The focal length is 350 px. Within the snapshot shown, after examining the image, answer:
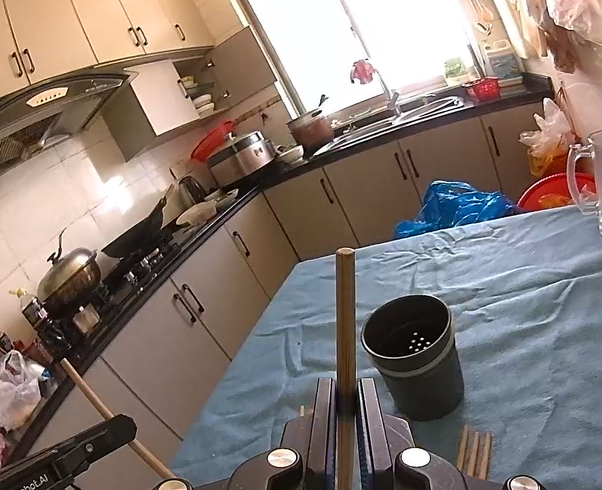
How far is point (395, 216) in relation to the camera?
160.0 centimetres

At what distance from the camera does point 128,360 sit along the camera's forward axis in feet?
3.150

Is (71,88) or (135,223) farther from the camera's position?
(135,223)

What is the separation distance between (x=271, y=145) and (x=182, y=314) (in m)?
1.304

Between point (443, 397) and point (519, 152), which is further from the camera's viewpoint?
point (519, 152)

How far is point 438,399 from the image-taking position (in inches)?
11.05

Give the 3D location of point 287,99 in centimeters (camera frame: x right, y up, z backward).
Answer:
(-9.9, 91.5, -208.7)

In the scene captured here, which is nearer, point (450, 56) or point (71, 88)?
point (71, 88)

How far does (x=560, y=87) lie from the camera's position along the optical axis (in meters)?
0.921

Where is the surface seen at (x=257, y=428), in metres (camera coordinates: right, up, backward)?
(-0.058, -0.224, -0.392)

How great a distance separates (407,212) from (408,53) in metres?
0.979

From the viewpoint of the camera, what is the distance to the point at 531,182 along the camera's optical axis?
1254 mm

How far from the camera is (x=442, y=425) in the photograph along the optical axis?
0.927ft

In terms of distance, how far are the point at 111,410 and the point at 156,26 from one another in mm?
1859

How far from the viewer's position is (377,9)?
65.72 inches

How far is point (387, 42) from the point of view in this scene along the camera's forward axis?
68.92 inches

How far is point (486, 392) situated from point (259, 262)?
1410 millimetres

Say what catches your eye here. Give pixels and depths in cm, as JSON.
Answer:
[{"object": "blue-covered table", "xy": [546, 313], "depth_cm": 32.8}]
